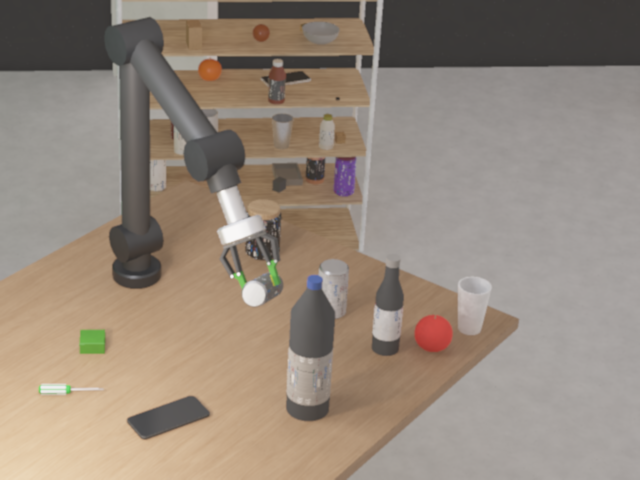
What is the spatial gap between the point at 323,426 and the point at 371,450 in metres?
0.112

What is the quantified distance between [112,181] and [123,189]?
2.123 meters

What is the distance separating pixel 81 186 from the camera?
17.019 feet

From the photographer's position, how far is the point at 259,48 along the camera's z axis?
451.1cm

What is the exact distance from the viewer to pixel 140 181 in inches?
122.74

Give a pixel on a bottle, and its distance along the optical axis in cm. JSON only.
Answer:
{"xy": [388, 310], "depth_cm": 300.0}

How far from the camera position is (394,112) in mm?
5859

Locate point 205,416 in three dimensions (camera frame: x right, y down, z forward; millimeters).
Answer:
(-229, 352, 2840)

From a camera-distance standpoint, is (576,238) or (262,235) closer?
(262,235)

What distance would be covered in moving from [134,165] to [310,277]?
1.889 ft

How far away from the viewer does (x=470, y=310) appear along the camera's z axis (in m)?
3.106

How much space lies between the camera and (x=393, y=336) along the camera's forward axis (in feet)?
9.965

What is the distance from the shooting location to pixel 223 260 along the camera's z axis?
9.400 ft

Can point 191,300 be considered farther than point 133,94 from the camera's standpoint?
Yes

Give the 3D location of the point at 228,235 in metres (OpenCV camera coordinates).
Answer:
(-0.183, -0.009, 2.841)

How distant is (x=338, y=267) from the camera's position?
313.0 centimetres

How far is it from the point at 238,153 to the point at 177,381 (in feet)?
1.625

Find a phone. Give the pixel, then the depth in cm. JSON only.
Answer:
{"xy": [168, 417], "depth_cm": 282.8}

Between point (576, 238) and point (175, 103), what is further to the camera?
point (576, 238)
